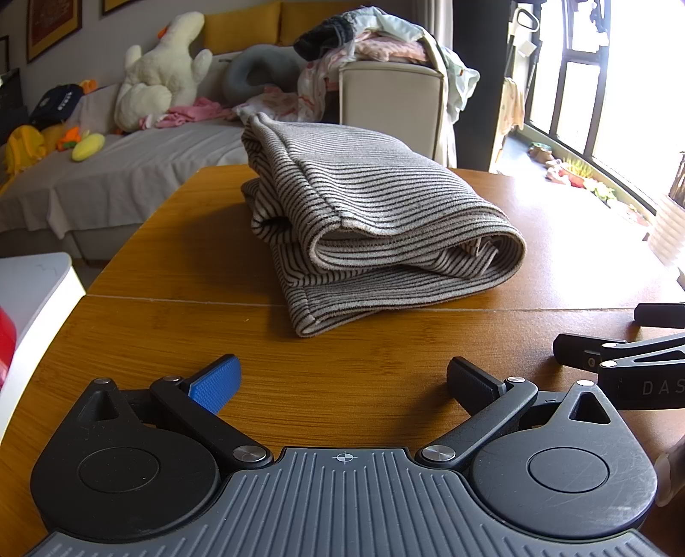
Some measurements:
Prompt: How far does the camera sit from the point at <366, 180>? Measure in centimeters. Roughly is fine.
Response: I'd estimate 19 cm.

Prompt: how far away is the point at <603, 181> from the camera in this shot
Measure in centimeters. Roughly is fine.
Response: The depth is 186 cm.

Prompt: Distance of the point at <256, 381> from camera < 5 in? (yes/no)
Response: no

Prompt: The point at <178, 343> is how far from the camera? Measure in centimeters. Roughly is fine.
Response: Close to 17 cm.

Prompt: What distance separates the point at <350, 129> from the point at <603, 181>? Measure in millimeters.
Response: Straight line: 2721 mm.

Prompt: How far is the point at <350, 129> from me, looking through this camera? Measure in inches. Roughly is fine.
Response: About 10 in from the camera.

